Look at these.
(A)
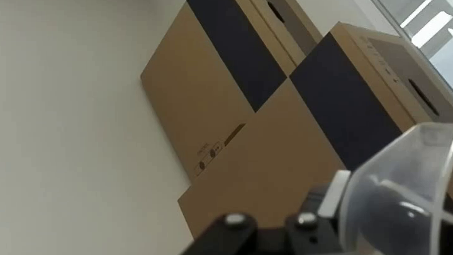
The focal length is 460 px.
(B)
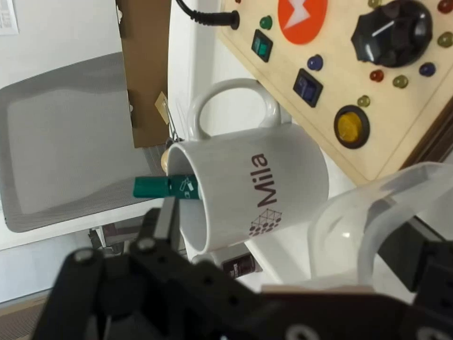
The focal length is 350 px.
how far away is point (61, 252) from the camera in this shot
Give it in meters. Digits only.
3.13
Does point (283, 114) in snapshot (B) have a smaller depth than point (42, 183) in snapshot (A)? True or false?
true
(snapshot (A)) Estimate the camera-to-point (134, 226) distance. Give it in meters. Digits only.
1.38
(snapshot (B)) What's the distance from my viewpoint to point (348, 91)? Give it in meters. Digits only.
0.19
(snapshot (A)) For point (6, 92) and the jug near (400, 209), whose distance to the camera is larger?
point (6, 92)
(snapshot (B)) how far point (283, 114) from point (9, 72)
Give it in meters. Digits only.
3.33
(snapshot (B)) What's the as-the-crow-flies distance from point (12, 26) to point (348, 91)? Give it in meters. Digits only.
3.30
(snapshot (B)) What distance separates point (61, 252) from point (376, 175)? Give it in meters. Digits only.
3.44
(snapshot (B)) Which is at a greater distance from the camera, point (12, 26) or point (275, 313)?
point (12, 26)
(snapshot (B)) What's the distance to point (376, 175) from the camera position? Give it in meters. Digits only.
0.18
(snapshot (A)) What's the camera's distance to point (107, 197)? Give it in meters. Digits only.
1.41
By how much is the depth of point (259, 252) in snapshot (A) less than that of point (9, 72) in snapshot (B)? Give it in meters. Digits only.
2.76
